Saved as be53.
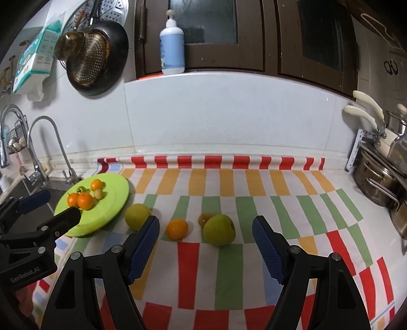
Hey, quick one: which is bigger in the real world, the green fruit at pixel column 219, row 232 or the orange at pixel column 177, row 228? the green fruit
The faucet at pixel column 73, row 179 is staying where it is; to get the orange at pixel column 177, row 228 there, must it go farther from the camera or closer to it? farther
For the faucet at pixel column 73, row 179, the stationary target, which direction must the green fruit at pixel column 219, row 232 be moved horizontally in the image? left
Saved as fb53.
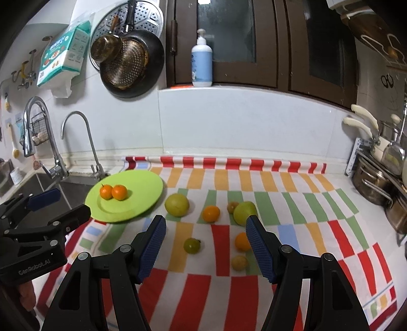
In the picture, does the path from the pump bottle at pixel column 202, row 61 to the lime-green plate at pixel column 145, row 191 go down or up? down
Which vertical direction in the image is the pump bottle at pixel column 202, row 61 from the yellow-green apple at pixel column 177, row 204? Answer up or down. up
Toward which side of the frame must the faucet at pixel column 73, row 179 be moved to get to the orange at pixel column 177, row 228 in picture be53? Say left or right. right
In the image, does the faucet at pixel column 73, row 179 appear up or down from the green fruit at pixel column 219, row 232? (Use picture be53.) up
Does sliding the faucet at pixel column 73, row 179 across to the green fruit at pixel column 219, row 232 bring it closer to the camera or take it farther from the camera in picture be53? closer
